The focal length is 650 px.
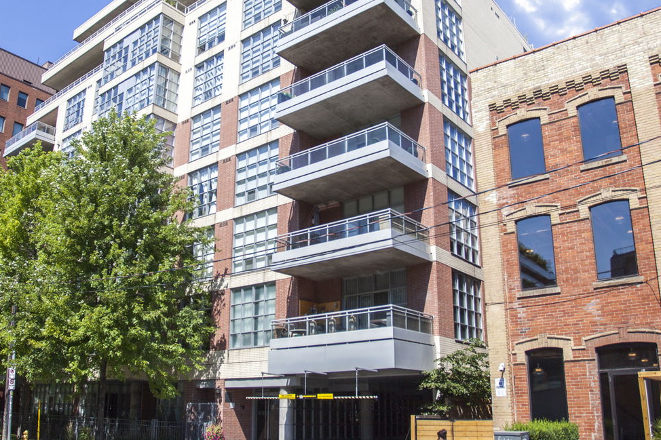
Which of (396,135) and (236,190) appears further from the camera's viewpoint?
(236,190)

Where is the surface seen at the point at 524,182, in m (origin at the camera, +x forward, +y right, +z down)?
(19.37, 5.69, -1.14)

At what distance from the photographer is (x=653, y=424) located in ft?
45.8

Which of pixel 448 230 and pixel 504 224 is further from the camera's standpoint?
pixel 448 230

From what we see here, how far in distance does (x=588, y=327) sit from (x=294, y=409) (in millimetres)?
15301

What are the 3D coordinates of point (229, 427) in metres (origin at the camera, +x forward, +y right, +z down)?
(30.77, -4.69, 9.50)

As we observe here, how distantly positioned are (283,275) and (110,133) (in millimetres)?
10285

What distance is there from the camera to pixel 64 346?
2699cm

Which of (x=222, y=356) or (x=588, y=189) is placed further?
(x=222, y=356)

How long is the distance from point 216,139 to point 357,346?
52.5ft

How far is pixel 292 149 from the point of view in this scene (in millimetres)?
31264

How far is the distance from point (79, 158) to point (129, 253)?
17.8 ft

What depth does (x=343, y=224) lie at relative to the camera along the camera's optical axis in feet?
89.6

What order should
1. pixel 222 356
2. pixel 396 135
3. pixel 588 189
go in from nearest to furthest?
1. pixel 588 189
2. pixel 396 135
3. pixel 222 356

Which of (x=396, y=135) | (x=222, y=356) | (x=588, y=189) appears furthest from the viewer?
(x=222, y=356)

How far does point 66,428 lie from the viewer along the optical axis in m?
33.3

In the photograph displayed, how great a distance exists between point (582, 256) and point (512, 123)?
460 centimetres

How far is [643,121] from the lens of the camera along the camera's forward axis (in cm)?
1765

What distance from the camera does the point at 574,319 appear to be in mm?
17956

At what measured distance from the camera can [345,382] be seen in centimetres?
2930

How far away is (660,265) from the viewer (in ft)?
55.2

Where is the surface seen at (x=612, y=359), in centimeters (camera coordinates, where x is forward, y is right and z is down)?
(1733, 719, 354)

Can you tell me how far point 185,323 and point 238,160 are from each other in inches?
351
